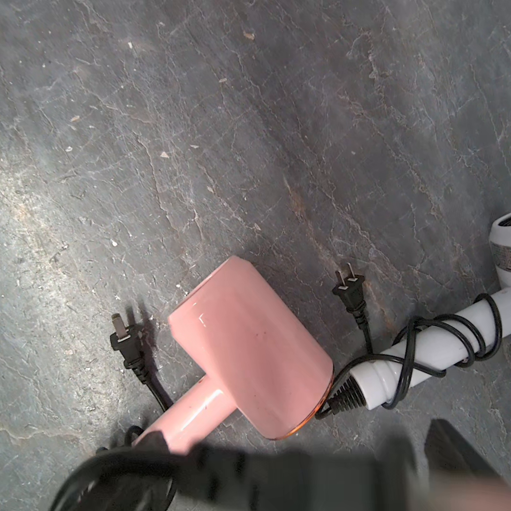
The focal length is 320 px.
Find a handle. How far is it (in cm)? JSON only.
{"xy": [204, 406], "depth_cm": 23.4}
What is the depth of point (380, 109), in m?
0.280
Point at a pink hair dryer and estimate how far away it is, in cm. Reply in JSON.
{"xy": [268, 367], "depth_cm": 21.3}
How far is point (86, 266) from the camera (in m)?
0.250
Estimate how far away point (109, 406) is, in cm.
26.5
